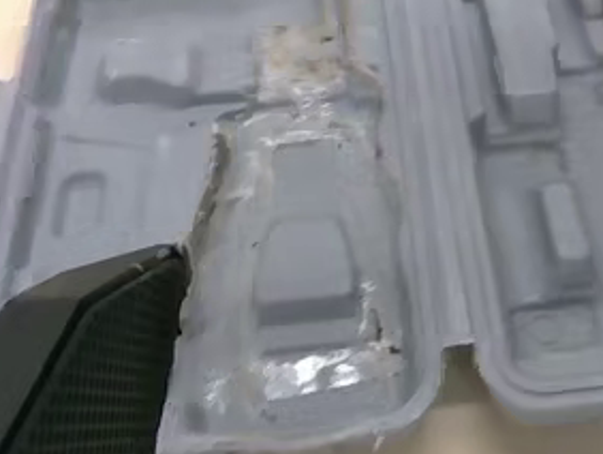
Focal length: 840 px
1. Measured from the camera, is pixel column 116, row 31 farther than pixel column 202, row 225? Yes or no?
yes
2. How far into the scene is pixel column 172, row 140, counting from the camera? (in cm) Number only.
26.1
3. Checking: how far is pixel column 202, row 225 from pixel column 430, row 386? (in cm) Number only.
8.2
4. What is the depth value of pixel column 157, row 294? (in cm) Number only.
9.5
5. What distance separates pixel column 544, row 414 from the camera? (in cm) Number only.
19.0
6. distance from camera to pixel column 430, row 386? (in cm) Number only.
19.7
